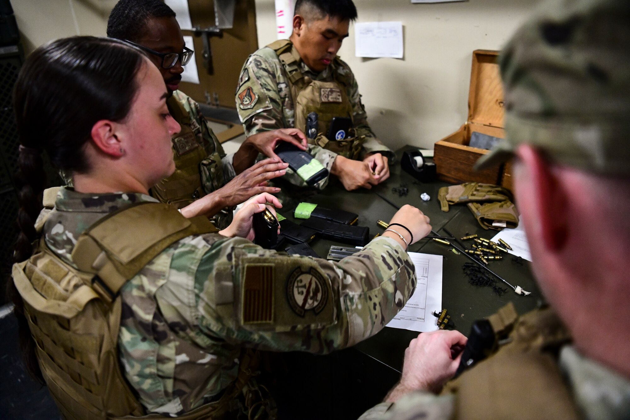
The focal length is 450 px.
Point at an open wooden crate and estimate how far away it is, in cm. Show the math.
Position in the image: (478, 122)
Endpoints: (460, 182), (495, 51)
Span in pixels = sqrt((495 - 460)**2 + (182 - 51)**2) = 136 px
Physical span ~ 41.2 cm
Depth = focal length * physical span / span in pixels = 450 * 41.2 / 136 = 136.3 cm
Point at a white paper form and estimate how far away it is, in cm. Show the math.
Position in the image: (422, 296)
Endpoints: (414, 330), (432, 255)
Span in pixels = sqrt((432 - 414)**2 + (330 - 255)**2) = 77 px
Physical span ~ 14.3 cm
Depth = focal length * physical span / span in pixels = 450 * 14.3 / 77 = 83.6 cm
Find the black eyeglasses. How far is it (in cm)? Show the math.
Position in the image: (168, 56)
Endpoints: (124, 41), (189, 60)
Span in pixels = sqrt((189 - 124)**2 + (60 - 41)**2) = 68 px
Physical span ~ 15.8 cm
Depth = focal length * physical span / span in pixels = 450 * 15.8 / 68 = 104.6 cm
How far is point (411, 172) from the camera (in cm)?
135.8
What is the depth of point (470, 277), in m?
0.882
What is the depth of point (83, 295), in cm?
54.9
